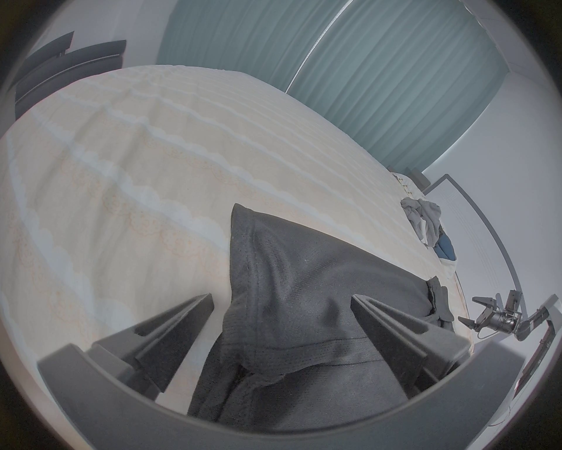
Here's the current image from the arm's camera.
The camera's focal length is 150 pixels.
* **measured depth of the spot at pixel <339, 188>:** 258 millimeters
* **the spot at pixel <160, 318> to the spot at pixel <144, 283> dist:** 24 millimeters
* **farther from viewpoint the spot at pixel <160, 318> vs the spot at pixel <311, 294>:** the spot at pixel <311, 294>
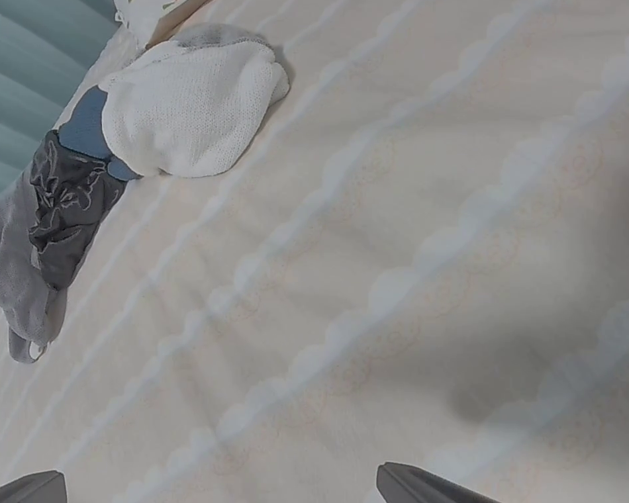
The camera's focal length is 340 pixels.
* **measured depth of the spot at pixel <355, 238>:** 185 millimeters
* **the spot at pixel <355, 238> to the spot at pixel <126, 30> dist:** 945 millimeters
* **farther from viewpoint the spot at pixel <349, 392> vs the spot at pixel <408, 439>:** the spot at pixel <349, 392>
